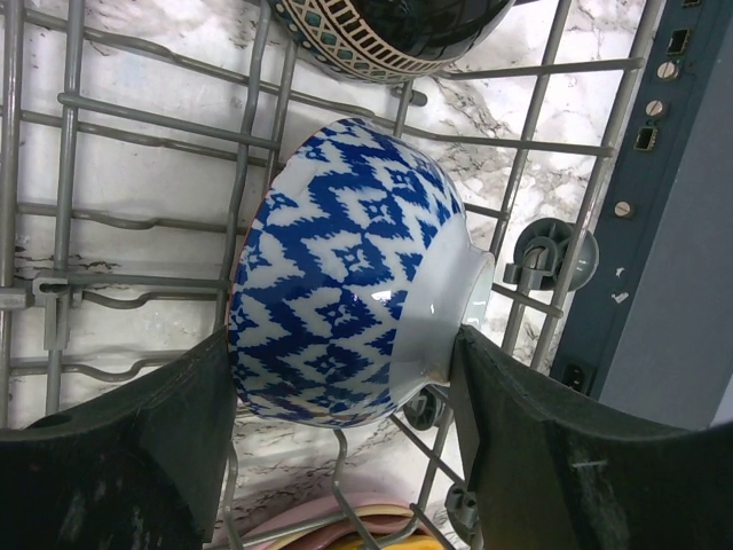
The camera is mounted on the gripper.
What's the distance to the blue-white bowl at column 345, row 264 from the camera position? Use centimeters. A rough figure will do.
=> Approximately 11 centimeters.
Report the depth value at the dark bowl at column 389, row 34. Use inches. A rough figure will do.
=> It's about 6 inches away.
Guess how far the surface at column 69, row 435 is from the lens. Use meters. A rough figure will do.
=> I'd estimate 0.06 meters.
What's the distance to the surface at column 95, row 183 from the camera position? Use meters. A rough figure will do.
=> I'd estimate 0.16 meters.
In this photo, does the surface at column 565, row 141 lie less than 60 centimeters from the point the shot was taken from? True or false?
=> true
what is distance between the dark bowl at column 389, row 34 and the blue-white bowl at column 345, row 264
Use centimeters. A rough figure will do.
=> About 9 centimeters apart.
